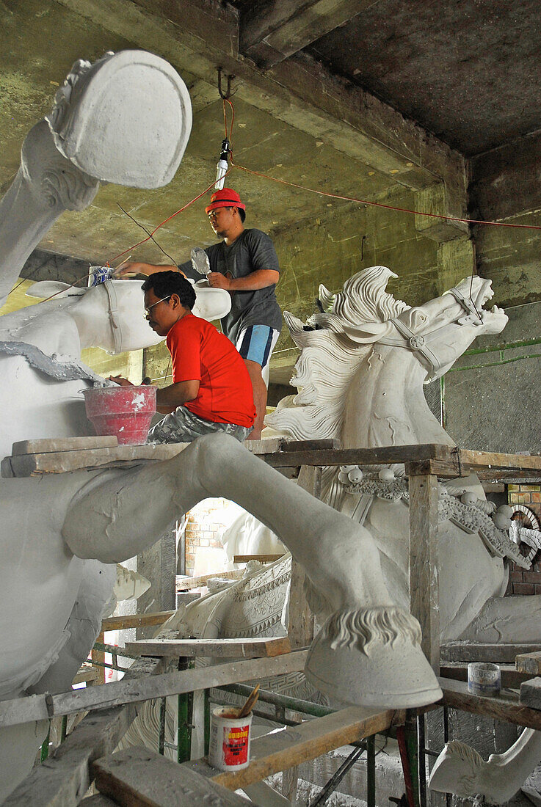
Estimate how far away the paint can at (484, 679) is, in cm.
206.4
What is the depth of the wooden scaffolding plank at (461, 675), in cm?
228.1
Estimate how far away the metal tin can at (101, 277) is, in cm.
209.2
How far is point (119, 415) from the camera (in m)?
1.629
